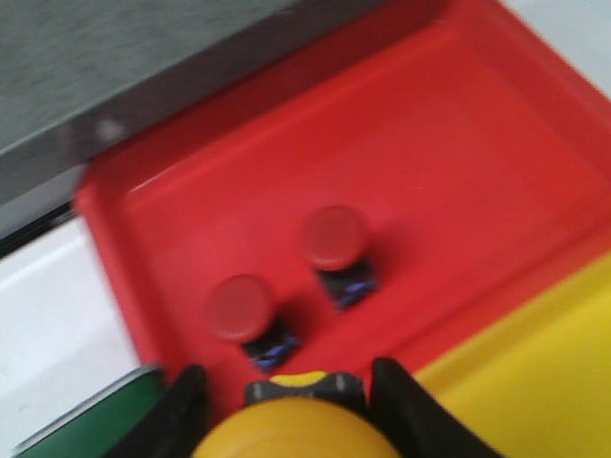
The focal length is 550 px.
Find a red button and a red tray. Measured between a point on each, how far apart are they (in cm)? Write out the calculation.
Red button: at (334, 237), depth ≈ 29.3 cm
Red tray: at (490, 170), depth ≈ 37.9 cm
Gap in the image plane ≈ 12.5 cm
Depth gap = 37.9 - 29.3 = 8.6 cm
Distance = √(gap in the image plane² + depth gap²) = √(12.5² + 8.6²) = 15.2 cm
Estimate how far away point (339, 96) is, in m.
0.429
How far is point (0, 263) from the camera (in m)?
0.423
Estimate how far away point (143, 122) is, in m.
0.371
